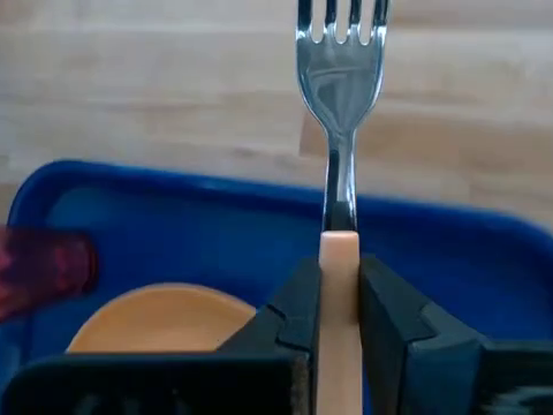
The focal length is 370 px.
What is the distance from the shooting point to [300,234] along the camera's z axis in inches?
10.86

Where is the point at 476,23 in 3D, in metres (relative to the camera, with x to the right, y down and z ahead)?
(0.131, -0.120, 0.236)

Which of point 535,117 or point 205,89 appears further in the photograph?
point 205,89

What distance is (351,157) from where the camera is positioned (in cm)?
10.8

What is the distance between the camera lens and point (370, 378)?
3.14 inches

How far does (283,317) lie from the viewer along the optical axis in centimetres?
6.9

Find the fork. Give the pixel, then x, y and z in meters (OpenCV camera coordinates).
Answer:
(340,69), at (0.018, -0.039, 0.106)

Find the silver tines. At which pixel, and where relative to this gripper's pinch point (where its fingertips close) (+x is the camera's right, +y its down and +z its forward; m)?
[356,20], offset (0.006, -0.072, -0.003)

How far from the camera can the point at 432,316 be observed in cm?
6.8

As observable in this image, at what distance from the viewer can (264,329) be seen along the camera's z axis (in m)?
0.064

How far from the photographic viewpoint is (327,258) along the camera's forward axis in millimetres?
100

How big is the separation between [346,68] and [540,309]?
0.207m

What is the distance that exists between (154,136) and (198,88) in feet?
0.185

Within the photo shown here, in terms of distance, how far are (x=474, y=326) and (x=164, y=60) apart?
1.028 feet

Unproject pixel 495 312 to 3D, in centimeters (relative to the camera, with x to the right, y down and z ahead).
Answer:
(13.9, 6.7, 22.8)

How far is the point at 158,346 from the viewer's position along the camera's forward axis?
294 millimetres

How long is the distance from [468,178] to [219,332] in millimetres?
204

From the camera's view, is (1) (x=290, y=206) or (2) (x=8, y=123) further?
(2) (x=8, y=123)

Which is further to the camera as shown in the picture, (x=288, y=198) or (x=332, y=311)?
(x=288, y=198)
